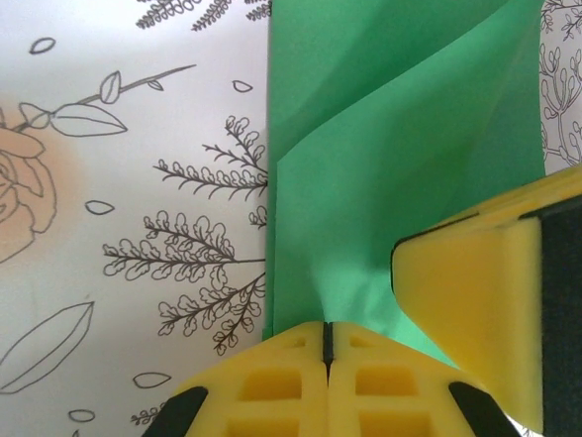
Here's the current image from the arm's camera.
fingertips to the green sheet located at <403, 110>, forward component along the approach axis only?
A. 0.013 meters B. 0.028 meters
B
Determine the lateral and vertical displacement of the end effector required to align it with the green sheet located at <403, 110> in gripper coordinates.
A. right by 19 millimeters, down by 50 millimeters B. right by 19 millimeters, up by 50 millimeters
B
